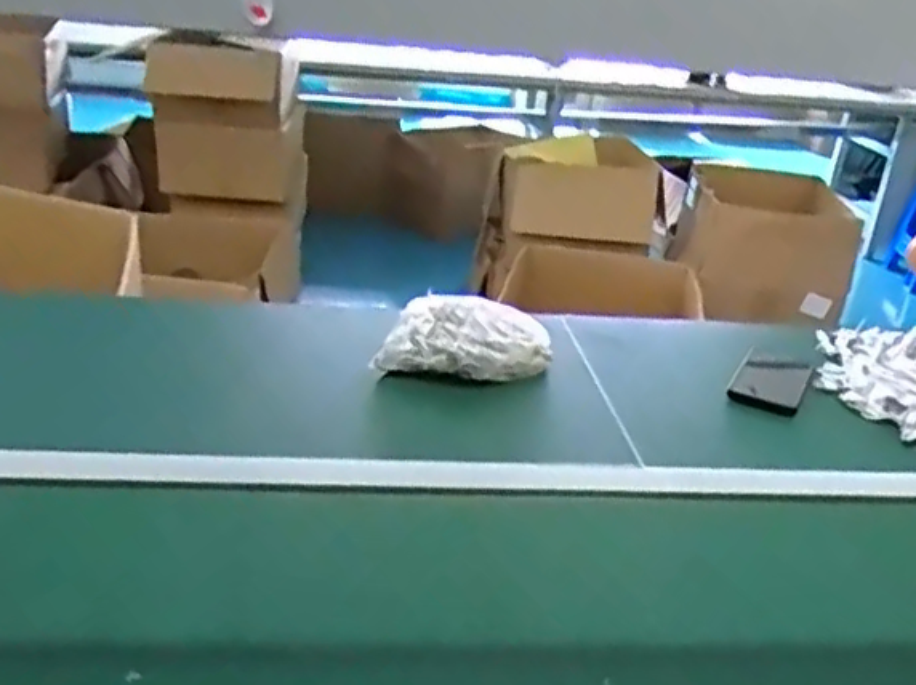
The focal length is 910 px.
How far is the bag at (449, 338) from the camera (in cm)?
105.9
